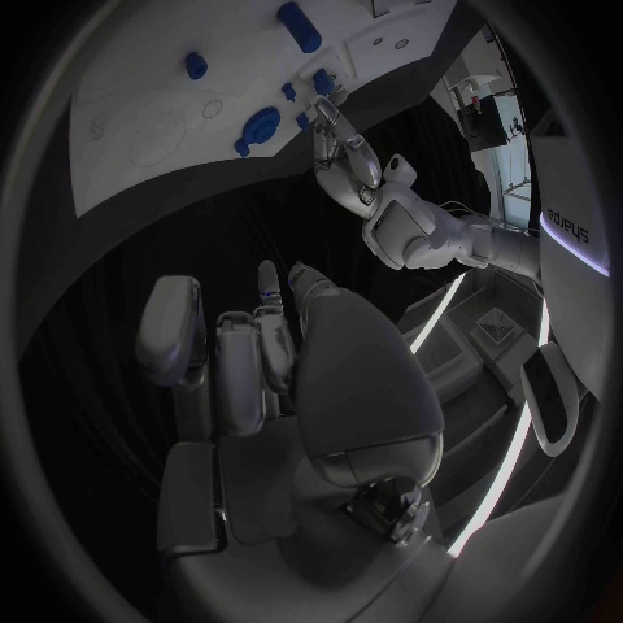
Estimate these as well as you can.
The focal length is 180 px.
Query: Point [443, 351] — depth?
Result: 75.4 in
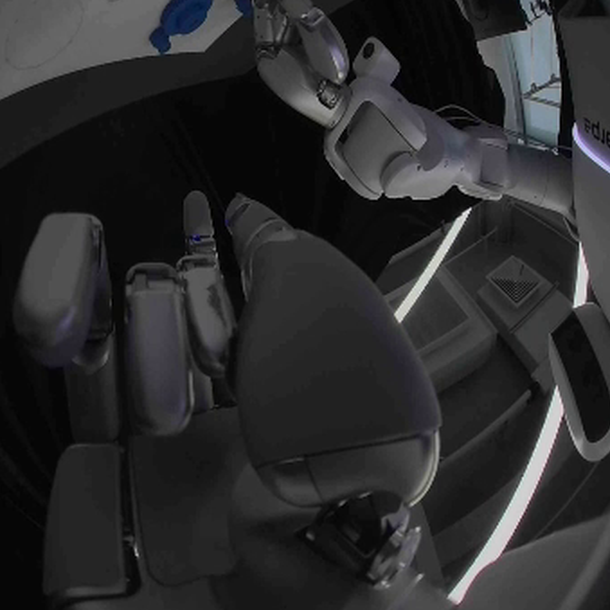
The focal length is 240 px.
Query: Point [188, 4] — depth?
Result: 5.6 in
